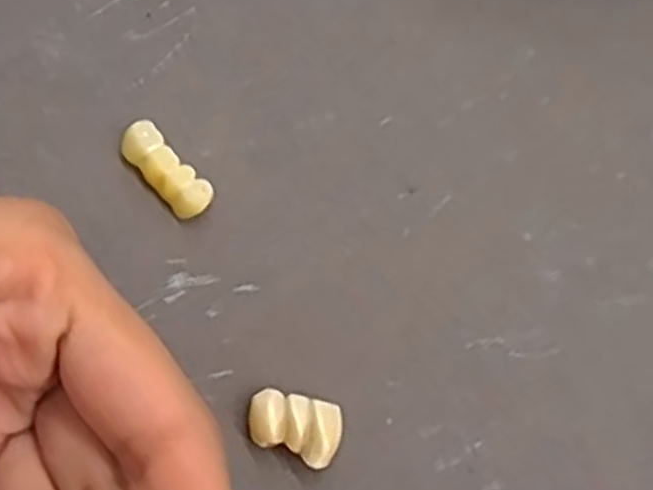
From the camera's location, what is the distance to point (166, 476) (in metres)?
0.124

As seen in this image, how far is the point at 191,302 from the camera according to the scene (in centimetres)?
18.8

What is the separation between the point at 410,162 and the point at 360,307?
0.132ft

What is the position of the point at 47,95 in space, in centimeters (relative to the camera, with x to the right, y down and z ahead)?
(-7.3, -3.9, 20.1)

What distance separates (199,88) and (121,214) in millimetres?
41

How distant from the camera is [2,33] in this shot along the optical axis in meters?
0.204

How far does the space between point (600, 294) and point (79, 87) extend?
0.142 metres

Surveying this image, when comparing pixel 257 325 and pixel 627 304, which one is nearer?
pixel 257 325

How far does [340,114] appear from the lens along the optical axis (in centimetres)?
21.7

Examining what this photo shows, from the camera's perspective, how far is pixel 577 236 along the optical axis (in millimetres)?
219

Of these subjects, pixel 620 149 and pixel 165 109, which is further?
pixel 620 149

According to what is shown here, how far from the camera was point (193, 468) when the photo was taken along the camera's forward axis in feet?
0.408

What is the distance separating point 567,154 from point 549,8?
1.81 inches

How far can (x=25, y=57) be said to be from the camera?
0.203 metres

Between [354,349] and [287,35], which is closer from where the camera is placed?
[354,349]

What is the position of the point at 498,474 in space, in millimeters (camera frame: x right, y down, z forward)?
(37, 51, 199)

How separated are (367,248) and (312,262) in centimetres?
1.4

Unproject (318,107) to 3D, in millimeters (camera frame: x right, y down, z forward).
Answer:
(-3, -37, 216)

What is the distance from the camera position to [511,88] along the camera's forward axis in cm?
22.7

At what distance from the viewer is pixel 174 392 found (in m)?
0.128

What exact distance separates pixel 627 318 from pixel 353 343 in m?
0.069
